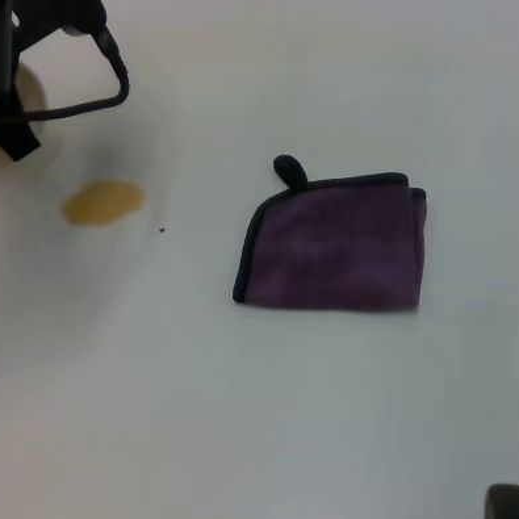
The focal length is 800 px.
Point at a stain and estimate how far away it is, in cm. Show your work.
Position in the image: (104, 203)
Edge pixels: (66, 219), (137, 185)
Size in the image = sqrt((137 - 66)^2 + (219 - 185)^2) = 79 px
Physical size: about 5.8 cm
Distance = focal length * physical size / size in the image = 800 * 5.8 / 79 = 58.7 cm
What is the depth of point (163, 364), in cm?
53.6
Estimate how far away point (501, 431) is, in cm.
51.3
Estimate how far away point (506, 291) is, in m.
0.571
